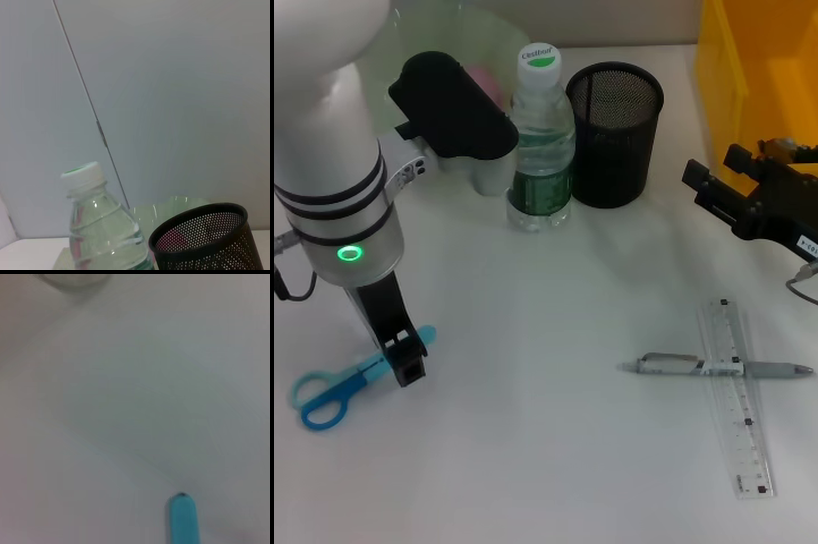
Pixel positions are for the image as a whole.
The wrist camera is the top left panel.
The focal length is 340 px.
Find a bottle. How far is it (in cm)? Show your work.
Location: (100, 225)
Edges: (70, 229), (130, 213)
Apparent span = √((130 - 70)² + (229 - 213)²) = 62 px
Actual span ≈ 4.8 cm
Distance = focal length × actual span / apparent span = 340 × 4.8 / 62 = 26.3 cm
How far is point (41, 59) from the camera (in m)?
0.604
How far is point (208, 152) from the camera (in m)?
0.476
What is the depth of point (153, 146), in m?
0.526
